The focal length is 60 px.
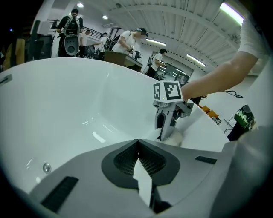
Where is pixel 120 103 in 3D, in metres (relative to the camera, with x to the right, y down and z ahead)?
(-0.127, -0.041, 0.471)

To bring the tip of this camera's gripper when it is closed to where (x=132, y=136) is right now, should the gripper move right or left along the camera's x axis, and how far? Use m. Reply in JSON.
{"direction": "left", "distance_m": 0.043}

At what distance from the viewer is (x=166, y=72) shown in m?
4.302

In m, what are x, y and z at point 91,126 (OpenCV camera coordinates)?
(-0.347, 0.131, 0.424)

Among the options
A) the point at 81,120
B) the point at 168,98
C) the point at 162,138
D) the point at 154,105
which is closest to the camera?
the point at 168,98

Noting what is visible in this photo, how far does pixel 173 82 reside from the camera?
0.172 m

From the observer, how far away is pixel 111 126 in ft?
1.579

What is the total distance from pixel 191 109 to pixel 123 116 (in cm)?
41.7

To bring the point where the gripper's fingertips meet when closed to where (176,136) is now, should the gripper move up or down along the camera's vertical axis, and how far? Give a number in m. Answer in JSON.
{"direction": "down", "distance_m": 0.041}

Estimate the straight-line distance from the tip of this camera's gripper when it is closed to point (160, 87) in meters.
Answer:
0.146

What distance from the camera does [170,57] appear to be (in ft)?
12.333

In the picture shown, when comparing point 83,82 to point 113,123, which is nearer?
point 83,82

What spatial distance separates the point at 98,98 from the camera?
0.469m

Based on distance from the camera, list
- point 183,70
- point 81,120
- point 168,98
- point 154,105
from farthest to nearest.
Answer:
1. point 183,70
2. point 81,120
3. point 154,105
4. point 168,98

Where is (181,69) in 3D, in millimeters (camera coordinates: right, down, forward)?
(3396, -3034, 3894)

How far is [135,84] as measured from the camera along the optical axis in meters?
0.427

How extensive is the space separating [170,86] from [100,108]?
1.731 feet

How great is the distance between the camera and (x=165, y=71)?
14.054 feet

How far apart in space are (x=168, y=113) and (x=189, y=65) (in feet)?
19.895

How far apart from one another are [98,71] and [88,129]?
16.81 inches

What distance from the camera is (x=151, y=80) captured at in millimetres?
395

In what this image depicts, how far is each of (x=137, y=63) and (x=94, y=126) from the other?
1327mm

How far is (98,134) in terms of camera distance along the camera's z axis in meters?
0.410

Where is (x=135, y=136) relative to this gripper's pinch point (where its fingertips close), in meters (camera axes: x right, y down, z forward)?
(-0.020, 0.149, 0.350)

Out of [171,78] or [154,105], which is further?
[171,78]

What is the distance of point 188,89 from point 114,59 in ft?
3.596

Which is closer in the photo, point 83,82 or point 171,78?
point 83,82
